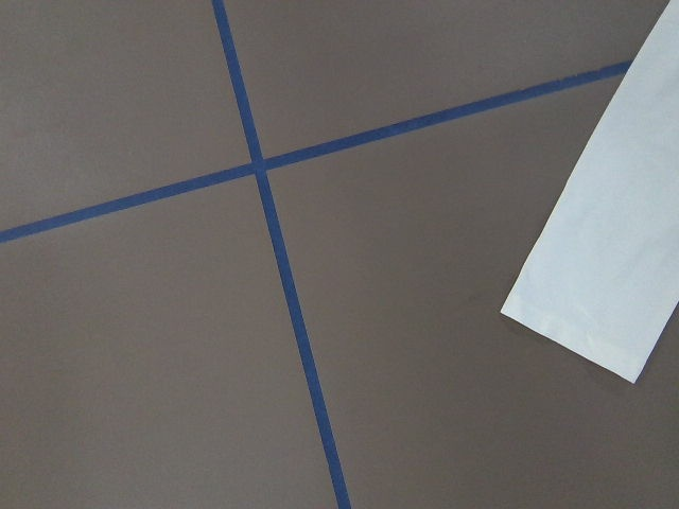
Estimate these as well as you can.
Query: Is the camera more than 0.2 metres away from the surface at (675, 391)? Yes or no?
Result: Yes.
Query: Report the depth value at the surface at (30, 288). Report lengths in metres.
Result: Approx. 0.43 metres.
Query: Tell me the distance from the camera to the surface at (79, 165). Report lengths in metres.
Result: Approx. 0.44 metres.
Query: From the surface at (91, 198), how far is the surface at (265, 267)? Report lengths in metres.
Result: Approx. 0.17 metres.
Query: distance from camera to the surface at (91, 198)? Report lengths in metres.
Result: Approx. 0.43 metres.
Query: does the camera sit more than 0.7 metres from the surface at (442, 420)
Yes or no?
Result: No.
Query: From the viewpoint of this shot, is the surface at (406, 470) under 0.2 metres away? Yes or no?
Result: No.
